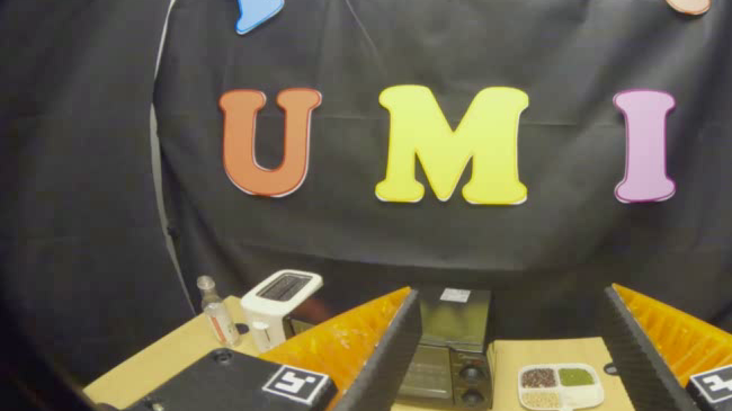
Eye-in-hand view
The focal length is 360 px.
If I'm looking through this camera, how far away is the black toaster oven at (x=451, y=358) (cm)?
49.1 cm
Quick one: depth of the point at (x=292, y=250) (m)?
0.947 m
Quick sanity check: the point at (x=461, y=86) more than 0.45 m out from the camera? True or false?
true
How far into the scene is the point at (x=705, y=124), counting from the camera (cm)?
55.6 cm
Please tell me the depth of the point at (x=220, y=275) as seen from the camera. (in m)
1.039 m
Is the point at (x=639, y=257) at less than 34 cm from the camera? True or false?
false
